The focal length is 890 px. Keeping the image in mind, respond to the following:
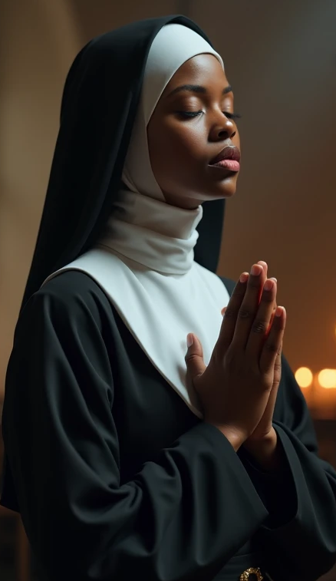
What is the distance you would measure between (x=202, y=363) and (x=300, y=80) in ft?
24.0

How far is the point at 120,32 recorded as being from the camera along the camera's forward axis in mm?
1611

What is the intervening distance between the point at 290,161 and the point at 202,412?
7.16m

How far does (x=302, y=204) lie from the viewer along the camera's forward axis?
835 cm

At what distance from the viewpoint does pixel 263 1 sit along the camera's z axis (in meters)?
8.64

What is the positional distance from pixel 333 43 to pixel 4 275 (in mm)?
4492

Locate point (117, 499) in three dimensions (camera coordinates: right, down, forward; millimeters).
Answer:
(-74, 309, 1326)

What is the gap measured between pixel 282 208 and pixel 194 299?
6955mm

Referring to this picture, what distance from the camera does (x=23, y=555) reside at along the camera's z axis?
5112 mm

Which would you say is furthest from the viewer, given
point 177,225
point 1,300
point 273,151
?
point 1,300

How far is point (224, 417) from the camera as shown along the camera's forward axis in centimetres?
146

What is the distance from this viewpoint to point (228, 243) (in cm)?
867

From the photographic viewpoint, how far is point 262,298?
142 centimetres

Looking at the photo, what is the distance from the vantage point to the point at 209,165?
153cm

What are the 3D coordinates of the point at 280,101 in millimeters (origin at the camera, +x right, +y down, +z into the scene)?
(1073, -1802, 8521)

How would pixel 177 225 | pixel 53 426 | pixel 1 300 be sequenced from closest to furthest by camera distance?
pixel 53 426 → pixel 177 225 → pixel 1 300

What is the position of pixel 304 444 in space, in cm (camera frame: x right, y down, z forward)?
(27, 30, 173)

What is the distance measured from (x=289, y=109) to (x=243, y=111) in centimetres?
48

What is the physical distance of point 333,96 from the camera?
816cm

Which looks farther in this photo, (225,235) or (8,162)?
(8,162)

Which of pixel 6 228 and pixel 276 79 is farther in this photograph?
pixel 6 228

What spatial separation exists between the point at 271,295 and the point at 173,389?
0.77ft

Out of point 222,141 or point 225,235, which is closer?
point 222,141
